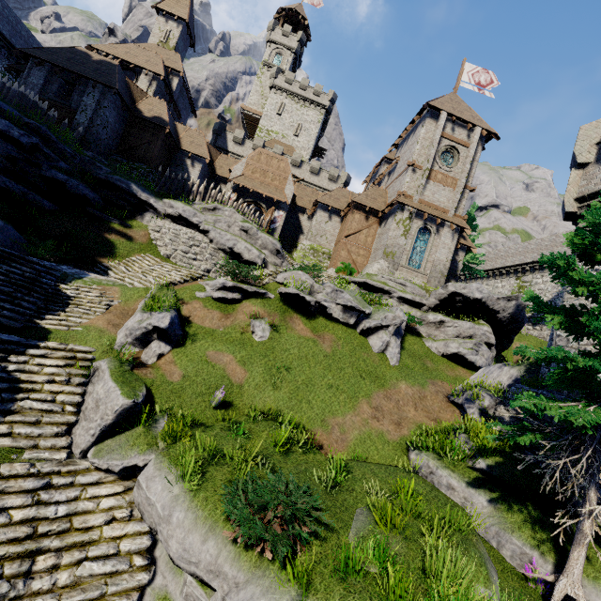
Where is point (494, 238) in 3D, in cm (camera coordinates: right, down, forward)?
(4989, -1607, 7731)

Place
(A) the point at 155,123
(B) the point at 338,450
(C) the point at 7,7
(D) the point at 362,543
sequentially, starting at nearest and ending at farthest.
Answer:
(D) the point at 362,543 < (B) the point at 338,450 < (A) the point at 155,123 < (C) the point at 7,7

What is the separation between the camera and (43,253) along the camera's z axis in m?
14.1

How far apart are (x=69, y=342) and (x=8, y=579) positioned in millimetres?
6639

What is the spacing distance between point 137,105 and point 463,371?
109 ft

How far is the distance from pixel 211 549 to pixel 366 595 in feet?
9.76

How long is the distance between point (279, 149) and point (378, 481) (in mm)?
45623

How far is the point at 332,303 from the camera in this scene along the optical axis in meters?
16.4

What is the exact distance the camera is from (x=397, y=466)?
34.1 feet

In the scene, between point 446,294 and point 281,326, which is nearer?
point 281,326

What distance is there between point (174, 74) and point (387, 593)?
1673 inches

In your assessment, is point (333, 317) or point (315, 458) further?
point (333, 317)

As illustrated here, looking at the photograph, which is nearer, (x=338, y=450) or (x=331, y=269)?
(x=338, y=450)

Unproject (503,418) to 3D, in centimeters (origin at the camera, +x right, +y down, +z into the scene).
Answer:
(794, 461, 1174)

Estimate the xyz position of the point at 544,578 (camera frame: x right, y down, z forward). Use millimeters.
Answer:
(5230, 5976, 6449)

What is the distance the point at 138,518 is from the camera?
7.32m

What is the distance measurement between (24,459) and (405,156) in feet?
105

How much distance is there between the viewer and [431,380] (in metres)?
16.2

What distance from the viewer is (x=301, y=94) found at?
51.0 meters

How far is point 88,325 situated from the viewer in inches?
443

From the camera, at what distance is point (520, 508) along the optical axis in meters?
8.12

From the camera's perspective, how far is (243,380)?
1191cm

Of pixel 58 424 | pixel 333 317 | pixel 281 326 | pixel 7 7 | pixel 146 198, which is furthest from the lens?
pixel 7 7
